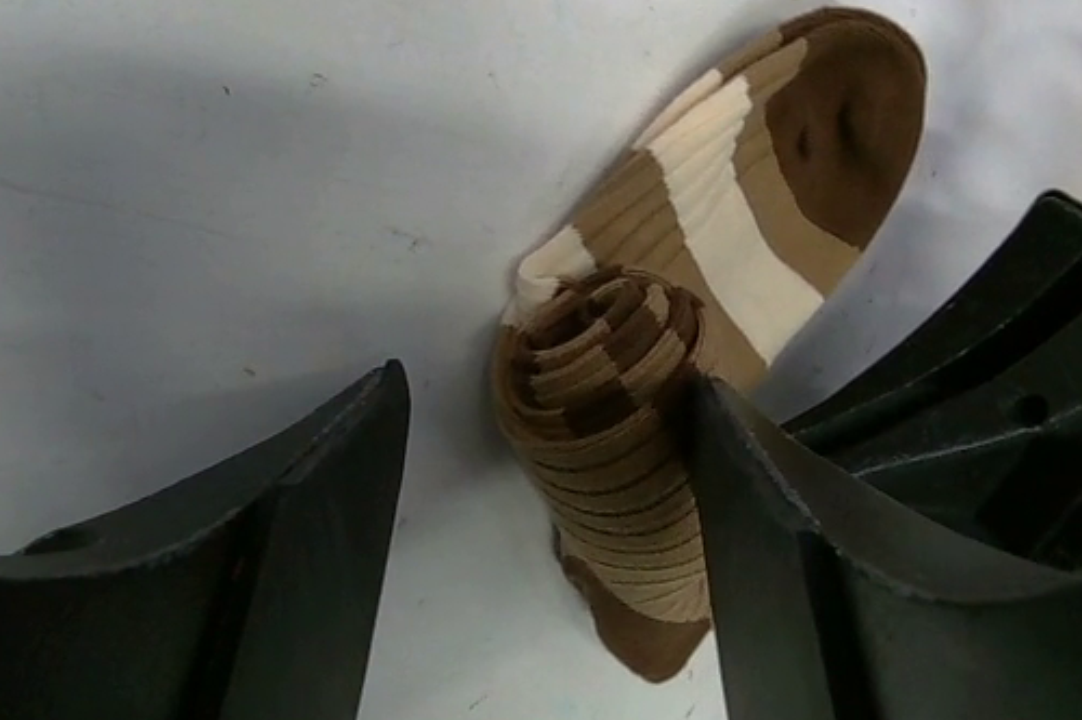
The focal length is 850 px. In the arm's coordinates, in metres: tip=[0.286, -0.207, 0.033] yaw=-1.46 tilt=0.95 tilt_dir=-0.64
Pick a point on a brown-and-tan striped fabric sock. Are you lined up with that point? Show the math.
Brown-and-tan striped fabric sock: at (756, 187)
Spot straight below the gripper: (528, 382)
Gap right in the picture ≈ 0.075 m
Gap up in the picture ≈ 0.029 m
Picture right, in the arm's axes = (cos(yaw), sin(yaw)) = (cos(-1.46), sin(-1.46)) = (0.111, -0.994)
Picture up, in the arm's axes = (-sin(yaw), cos(yaw)) = (0.994, 0.111)
Move = gap right × picture right + gap up × picture up = 0.075 × (0.111, -0.994) + 0.029 × (0.994, 0.111) = (0.037, -0.071) m
New position = tip + move = (0.286, -0.207) + (0.037, -0.071) = (0.323, -0.278) m
Distance to move = √(0.037² + (-0.071)²) = 0.080 m
Lined up (within 0.02 m)? 0.080 ≥ 0.02, so no
